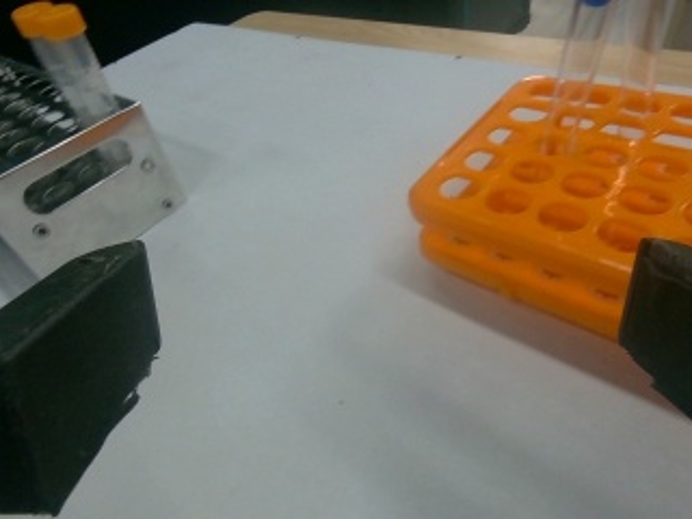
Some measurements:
[INFO] measured distance the point at 660,481 to the orange rack near 656,206: 9.7 cm
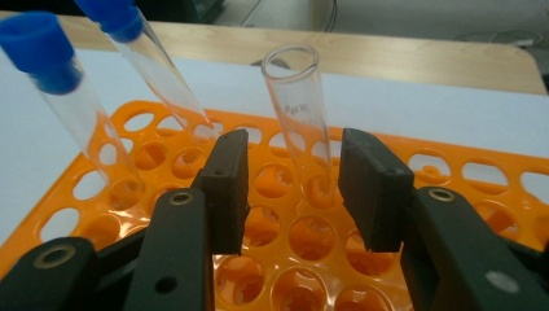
[INFO] measured distance the point at 77,122 to the point at 87,36: 36.8 cm
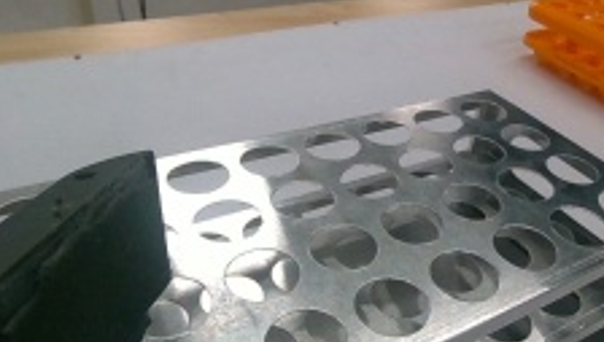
[INFO] measured distance the metal rack near 400,254 to the point at 1,39: 43.6 cm
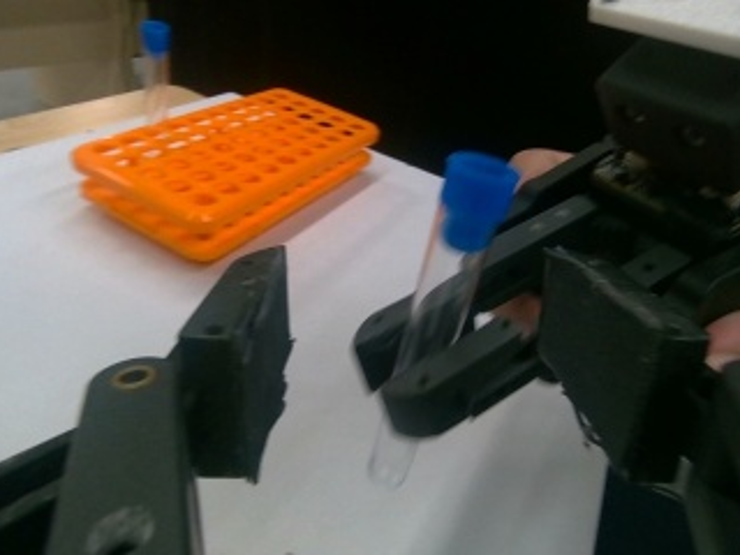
[INFO] measured distance the point at 620,428 to the tube near 431,313: 5.7 cm
